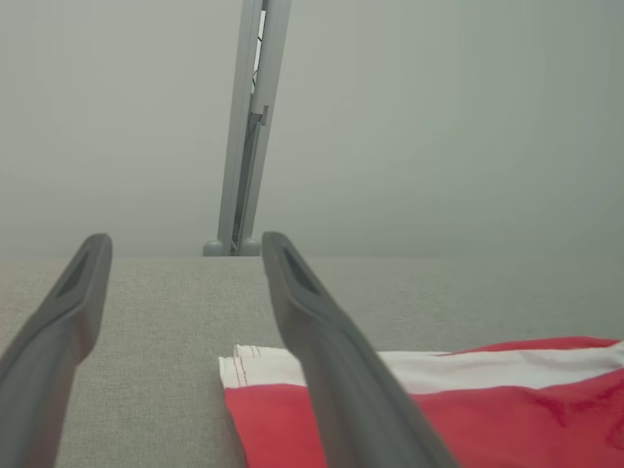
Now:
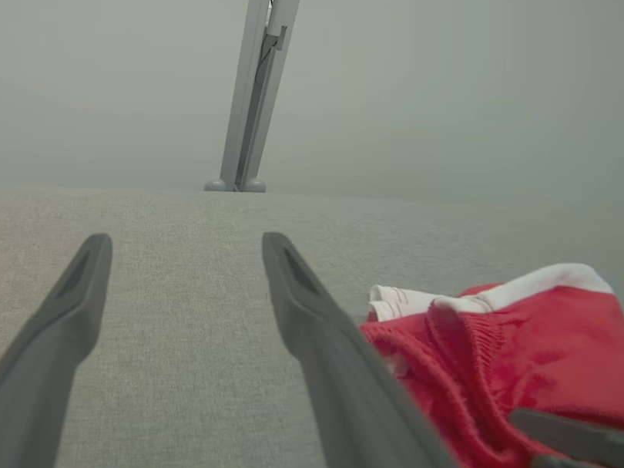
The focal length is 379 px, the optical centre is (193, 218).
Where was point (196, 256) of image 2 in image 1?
[188, 321]
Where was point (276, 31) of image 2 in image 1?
[259, 109]
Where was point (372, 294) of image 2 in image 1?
hidden
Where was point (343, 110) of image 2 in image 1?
[327, 173]
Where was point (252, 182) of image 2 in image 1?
[247, 241]
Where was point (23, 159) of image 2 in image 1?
[36, 228]
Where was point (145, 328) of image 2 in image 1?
[142, 388]
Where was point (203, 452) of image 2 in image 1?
out of view
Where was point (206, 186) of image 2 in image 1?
[204, 248]
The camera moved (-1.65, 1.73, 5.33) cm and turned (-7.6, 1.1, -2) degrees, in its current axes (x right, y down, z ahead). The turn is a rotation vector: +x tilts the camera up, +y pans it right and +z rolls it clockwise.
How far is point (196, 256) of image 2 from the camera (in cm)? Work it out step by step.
In image 1: (188, 321)
Lens distortion: small
Without the rotation = (188, 321) rotated by (7.6, -1.1, 2) degrees = (178, 268)
Shift in x = 178 - 196 = -18 px
Pixels from centre = 178 - 193 = -15 px
Depth = (focal length × move right - pixels from centre × move ahead) / shift = (379 × (-1.65) - (-15) × 5.33) / (-18) = (-625.35 - (-79.95)) / (-18) = -545.4 / (-18) = 30.3 cm
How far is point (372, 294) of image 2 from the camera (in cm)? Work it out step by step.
In image 1: hidden, so can't triangulate
Depth by eye ≈ 26.7 cm
